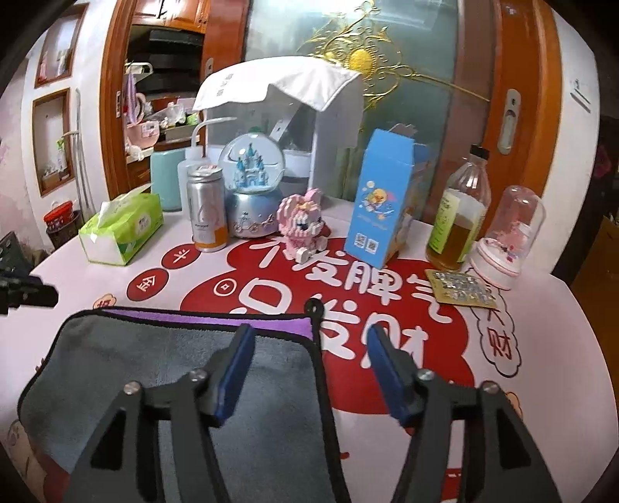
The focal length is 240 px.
Report the depth value at the bottle at (459,217). (Unit: centimeters) -> 28.4 cm
which is nearer, the blue carton at (383,205) or the snow globe at (253,186) -> the blue carton
how far away is the pink brick toy at (302,224) from the camera in this shot
(Unit: centimeters) -> 29.5 cm
What depth does the camera see the surface at (256,183) at in centimeters? -> 32.0 cm
Can you tell how far the surface at (473,233) is from the camera in centimeters? -> 28.8 cm
Work out which of the surface at (416,268) and the surface at (245,408) is closer to the camera. -> the surface at (245,408)
